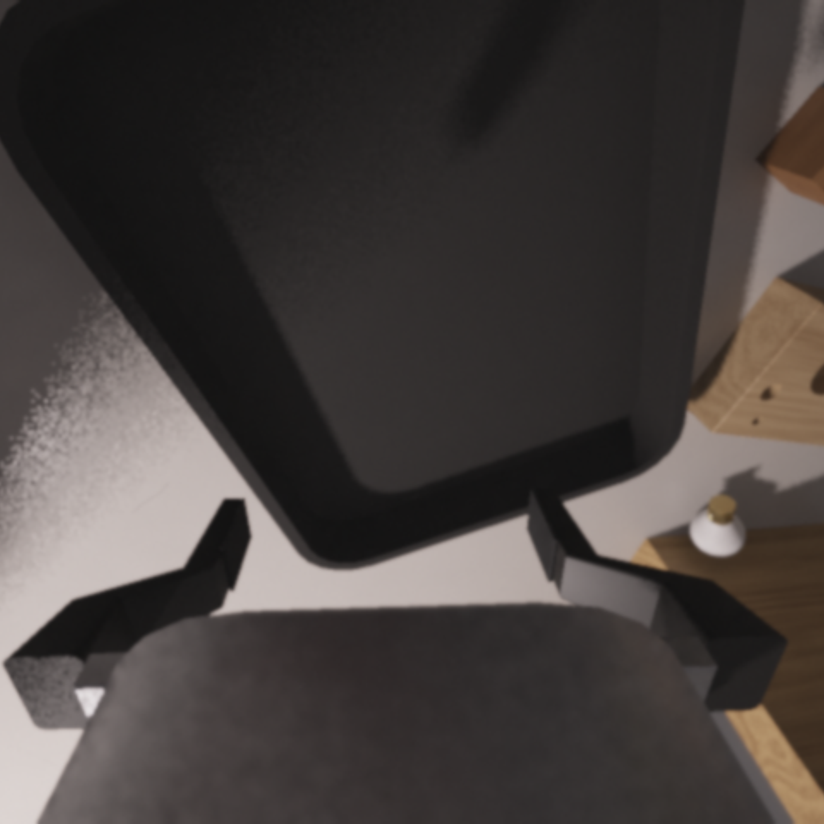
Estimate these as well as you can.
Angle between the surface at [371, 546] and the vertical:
0 deg
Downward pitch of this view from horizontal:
48 deg
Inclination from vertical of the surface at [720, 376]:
0 deg
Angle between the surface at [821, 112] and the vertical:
0 deg
